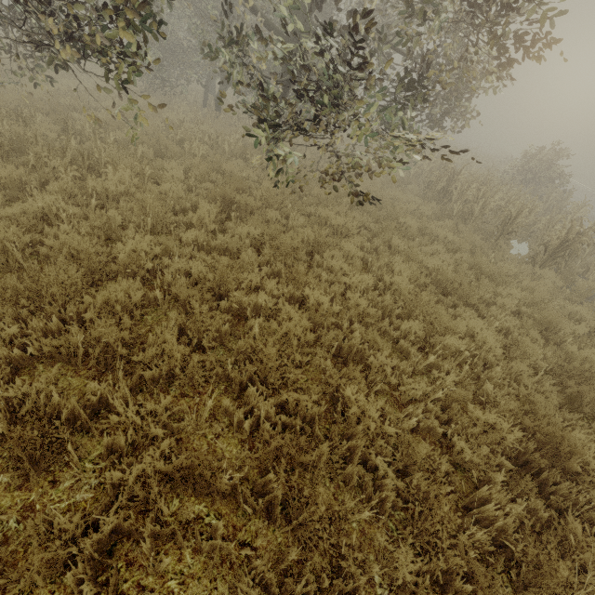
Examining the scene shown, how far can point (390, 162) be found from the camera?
5.68 metres

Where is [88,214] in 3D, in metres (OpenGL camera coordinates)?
(-3.64, 1.45, -5.18)

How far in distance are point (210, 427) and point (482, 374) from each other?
4134 mm

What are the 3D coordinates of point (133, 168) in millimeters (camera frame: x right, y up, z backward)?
(-3818, 2996, -6922)

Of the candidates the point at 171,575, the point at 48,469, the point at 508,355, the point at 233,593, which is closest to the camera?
the point at 233,593

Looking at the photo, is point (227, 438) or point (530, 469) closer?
point (227, 438)

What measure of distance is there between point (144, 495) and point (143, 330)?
190 cm

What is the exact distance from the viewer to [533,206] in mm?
10641

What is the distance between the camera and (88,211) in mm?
5566

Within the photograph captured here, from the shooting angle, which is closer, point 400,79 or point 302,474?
point 302,474

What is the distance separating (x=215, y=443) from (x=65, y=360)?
1.90 m

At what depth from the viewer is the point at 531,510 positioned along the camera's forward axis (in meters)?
3.23

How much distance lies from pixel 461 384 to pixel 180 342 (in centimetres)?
423

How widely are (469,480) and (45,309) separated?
5.48 m

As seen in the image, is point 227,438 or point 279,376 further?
point 279,376

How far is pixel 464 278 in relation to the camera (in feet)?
22.5

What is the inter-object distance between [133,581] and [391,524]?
2.26m

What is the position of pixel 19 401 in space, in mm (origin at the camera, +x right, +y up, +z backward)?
(-2574, -962, -2760)

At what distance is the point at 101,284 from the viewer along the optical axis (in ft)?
14.7

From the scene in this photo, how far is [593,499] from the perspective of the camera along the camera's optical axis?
3273 mm

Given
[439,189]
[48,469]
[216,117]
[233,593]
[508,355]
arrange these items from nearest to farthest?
[233,593] < [48,469] < [508,355] < [439,189] < [216,117]

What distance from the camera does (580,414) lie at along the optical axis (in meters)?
4.45

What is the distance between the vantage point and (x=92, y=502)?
2482 mm
